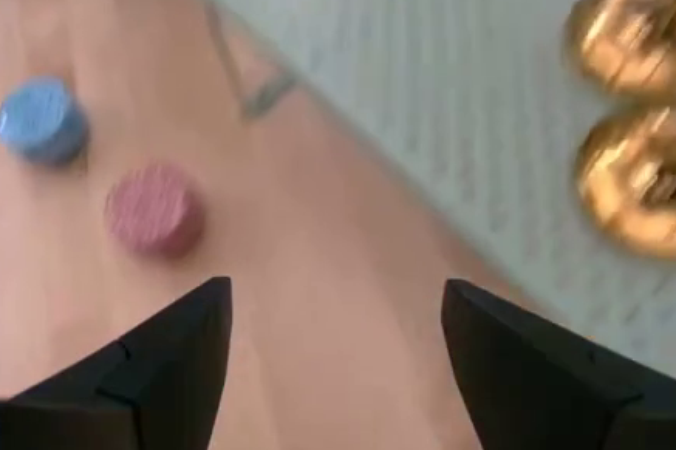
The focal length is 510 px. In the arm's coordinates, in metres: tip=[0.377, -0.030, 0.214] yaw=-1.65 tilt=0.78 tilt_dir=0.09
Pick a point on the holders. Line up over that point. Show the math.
Holders: pixel (673, 206)
Where the gripper would land: (374, 389)
Gap right in the image: about 0.117 m
Gap up in the image: about 0.051 m
Image right, in the arm's axes = (cos(yaw), sin(yaw)) = (cos(-1.65), sin(-1.65)) = (-0.079, -0.997)
Image up, in the arm's axes = (-sin(yaw), cos(yaw)) = (0.997, -0.079)
Move = gap right * image right + gap up * image up = 0.117 * (-0.079, -0.997) + 0.051 * (0.997, -0.079) = (0.042, -0.121) m
Goal = tip + move = (0.377, -0.030) + (0.042, -0.121) = (0.419, -0.151) m
Distance to move = sqrt(0.042^2 + (-0.121)^2) = 0.128 m
Lined up before moving (within 0.02 m)? 0.128 >= 0.02, so no
